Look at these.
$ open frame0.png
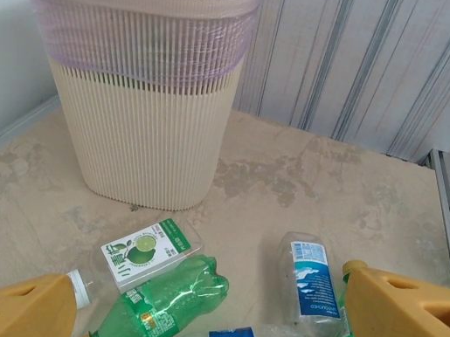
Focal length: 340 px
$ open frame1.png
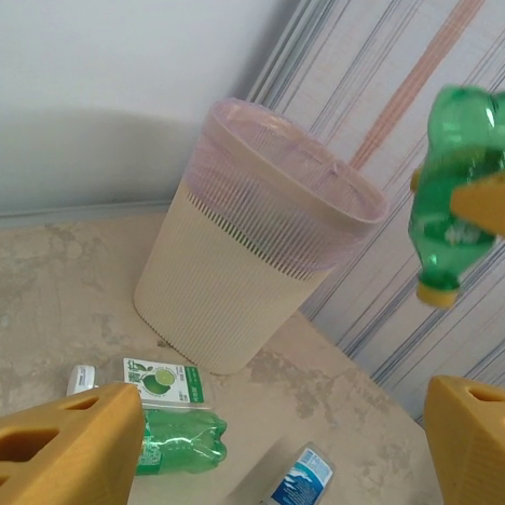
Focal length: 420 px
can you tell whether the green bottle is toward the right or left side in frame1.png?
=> Right.
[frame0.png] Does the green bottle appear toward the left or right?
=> Left.
